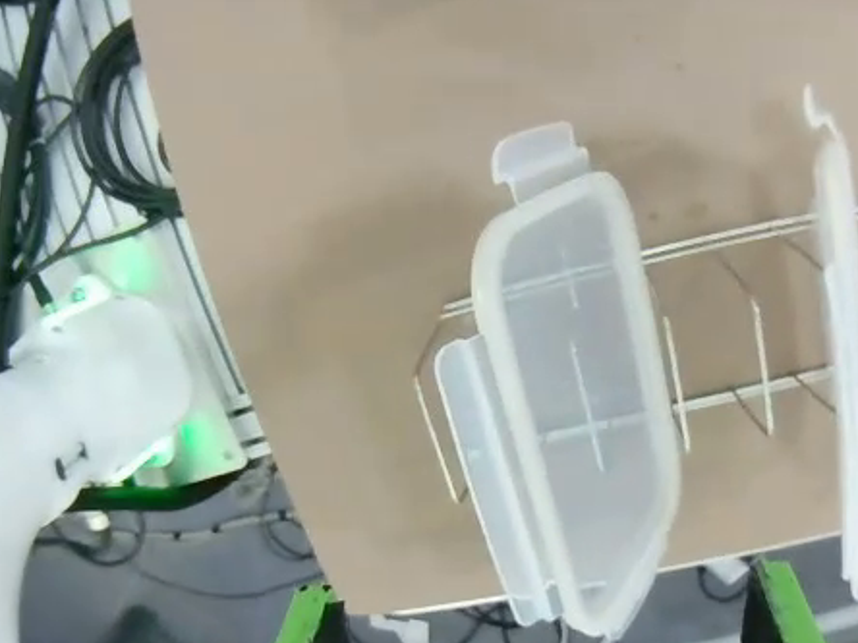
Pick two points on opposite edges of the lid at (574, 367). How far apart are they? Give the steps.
Real size ~ 20.4 cm
Edges: (574, 145), (574, 626)
Apparent size = 626 - 145 = 481 px
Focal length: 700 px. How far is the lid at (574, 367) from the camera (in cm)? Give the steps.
Depth = focal length * real size / apparent size = 700 * 20.4 / 481 = 29.7 cm
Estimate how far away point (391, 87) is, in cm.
34.1
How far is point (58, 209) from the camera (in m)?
0.509
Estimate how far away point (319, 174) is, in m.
0.362
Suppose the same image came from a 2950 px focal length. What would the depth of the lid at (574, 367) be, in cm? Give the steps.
Depth = focal length * real size / apparent size = 2950 * 20.4 / 481 = 125.1 cm
